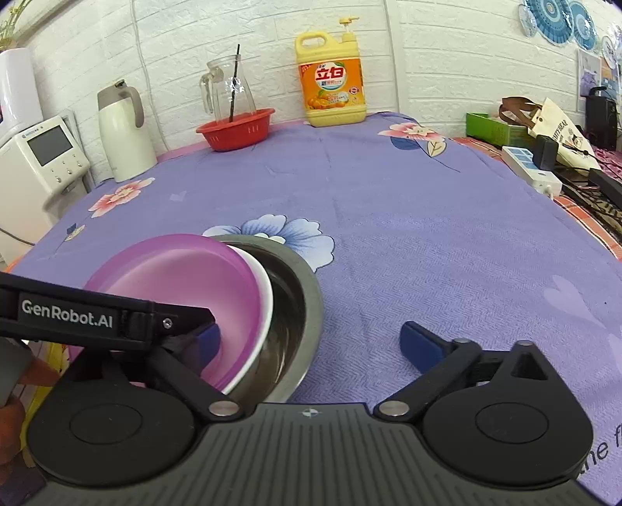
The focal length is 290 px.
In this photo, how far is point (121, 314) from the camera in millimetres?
69

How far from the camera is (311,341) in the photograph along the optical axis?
0.353ft

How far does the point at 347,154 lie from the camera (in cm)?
41.4

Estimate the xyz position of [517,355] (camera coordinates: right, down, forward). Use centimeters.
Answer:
(6.5, 3.2, 7.1)

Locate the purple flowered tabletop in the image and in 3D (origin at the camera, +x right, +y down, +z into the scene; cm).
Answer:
[408,218], at (8.6, -3.0, 24.6)

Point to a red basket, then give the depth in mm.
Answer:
(235, 129), 535 mm

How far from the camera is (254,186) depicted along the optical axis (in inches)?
14.46

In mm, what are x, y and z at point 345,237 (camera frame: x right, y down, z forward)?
(28, -13, 237)

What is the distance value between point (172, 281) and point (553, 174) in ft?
2.15

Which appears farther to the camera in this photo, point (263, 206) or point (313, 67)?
point (313, 67)

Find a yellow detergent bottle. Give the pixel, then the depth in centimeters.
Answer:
[331,84], 56.2 centimeters

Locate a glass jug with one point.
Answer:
(228, 92)

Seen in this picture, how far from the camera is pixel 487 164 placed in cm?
31.7

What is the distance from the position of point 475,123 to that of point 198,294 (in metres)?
0.84

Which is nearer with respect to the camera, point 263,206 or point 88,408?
point 88,408

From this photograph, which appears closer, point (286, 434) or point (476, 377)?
point (286, 434)

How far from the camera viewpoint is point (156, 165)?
648 millimetres

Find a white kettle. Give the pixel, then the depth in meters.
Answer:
(123, 132), 0.550 meters

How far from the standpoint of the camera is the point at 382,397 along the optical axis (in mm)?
123

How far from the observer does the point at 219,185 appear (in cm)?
39.8

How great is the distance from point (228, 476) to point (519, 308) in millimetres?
179

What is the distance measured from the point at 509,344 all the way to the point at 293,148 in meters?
0.46
